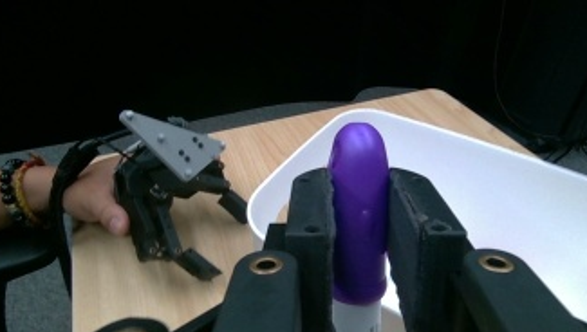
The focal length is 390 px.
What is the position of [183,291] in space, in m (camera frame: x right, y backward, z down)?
(-0.102, -0.374, 0.118)

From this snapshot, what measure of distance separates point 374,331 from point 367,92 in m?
1.89

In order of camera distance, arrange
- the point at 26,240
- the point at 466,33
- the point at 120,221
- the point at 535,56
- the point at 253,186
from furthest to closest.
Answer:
the point at 466,33
the point at 535,56
the point at 253,186
the point at 26,240
the point at 120,221

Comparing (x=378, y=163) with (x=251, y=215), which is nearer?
(x=378, y=163)

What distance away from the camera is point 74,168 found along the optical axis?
37.4cm

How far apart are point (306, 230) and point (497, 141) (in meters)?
0.59

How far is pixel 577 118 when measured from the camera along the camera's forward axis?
1.49 metres

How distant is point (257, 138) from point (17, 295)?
3.110 feet

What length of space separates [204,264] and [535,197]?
29.2 centimetres

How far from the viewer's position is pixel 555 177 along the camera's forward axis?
0.29 meters

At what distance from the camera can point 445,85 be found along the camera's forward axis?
170.6cm

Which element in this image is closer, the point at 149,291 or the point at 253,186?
the point at 149,291

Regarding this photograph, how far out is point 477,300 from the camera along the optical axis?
61 millimetres

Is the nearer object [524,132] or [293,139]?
[293,139]

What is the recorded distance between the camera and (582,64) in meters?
1.37

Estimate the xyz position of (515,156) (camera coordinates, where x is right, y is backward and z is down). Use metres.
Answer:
(0.177, -0.299, -0.008)

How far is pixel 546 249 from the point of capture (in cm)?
32.2

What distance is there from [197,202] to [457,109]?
1.473 feet

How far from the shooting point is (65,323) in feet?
3.40

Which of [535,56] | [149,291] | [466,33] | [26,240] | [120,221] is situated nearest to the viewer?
[120,221]

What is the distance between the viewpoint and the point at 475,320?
6.1 cm

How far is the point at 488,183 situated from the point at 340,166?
0.27 m

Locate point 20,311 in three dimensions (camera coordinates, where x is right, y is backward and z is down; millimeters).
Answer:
(-703, -1065, 377)
